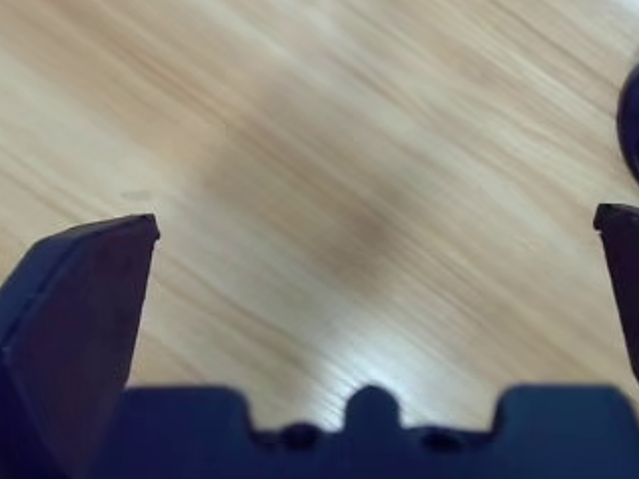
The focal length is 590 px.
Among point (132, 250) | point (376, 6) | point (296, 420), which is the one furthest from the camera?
point (376, 6)

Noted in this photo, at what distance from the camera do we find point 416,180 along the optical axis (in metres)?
0.320

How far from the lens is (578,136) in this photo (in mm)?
327

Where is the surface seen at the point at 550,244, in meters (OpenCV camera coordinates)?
(0.128, 0.003, 0.319)

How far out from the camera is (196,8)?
1.072ft

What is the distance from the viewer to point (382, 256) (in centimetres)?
31.5

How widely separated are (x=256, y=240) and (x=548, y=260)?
0.159 m

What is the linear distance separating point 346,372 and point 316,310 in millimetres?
36

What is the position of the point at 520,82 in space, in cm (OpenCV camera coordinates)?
(11.4, -8.9, 33.0)

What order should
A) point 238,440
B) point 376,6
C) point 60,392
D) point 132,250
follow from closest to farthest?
point 238,440 < point 60,392 < point 132,250 < point 376,6

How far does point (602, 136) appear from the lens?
328 millimetres

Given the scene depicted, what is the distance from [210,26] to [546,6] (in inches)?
7.50

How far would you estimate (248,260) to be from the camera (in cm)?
31.2

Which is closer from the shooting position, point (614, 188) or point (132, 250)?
point (132, 250)

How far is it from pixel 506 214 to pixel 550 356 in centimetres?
8.1

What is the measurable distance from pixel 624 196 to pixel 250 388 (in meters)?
0.231

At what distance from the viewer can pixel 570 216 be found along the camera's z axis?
321 millimetres

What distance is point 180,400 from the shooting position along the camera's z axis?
6.0 centimetres

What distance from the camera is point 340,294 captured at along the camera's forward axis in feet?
1.021

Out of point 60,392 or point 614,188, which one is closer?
point 60,392

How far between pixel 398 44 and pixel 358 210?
0.317 feet

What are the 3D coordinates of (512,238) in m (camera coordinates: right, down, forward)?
(0.106, -0.001, 0.318)

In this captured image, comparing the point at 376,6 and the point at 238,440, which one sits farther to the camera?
the point at 376,6
